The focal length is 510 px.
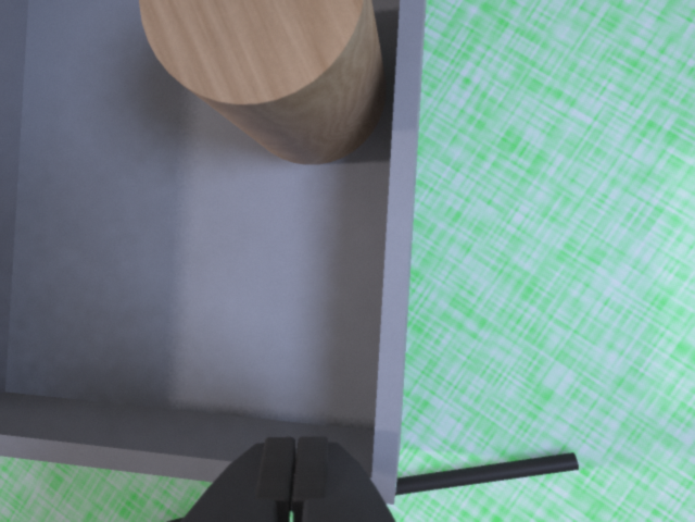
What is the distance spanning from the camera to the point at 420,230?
0.556 feet

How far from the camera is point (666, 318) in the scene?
0.521ft

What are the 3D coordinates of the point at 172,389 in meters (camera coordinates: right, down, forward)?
(-0.061, 0.045, 0.178)

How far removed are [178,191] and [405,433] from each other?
112 millimetres

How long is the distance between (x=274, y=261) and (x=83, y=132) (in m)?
0.084

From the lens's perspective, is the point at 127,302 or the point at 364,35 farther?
the point at 127,302

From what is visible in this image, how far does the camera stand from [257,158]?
0.174m

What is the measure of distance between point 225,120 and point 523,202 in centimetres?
10.4

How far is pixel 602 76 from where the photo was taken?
0.532 ft

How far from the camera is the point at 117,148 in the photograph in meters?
0.181

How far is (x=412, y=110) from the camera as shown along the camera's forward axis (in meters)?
0.130

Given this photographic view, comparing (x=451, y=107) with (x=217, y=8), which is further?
(x=451, y=107)

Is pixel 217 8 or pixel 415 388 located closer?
pixel 217 8

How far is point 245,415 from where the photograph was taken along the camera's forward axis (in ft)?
0.571

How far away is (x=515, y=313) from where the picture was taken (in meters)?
0.165

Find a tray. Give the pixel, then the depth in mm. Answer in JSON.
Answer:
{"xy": [192, 259], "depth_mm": 177}

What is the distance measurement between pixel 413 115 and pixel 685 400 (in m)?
0.122

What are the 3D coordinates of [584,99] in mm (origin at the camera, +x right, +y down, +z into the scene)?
(75, -51, 163)

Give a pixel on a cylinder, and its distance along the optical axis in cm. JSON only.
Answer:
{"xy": [278, 69], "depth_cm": 10.6}
